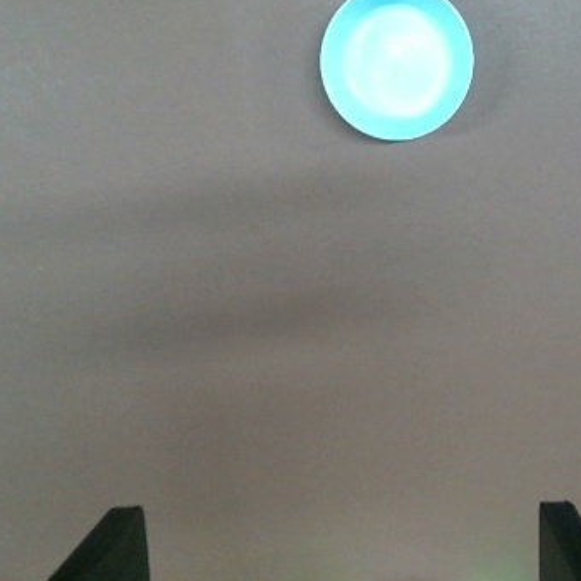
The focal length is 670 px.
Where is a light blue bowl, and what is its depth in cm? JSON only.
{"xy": [396, 62], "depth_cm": 55.2}
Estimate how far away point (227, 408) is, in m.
0.650
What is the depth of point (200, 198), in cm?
59.3
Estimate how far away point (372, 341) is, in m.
0.627
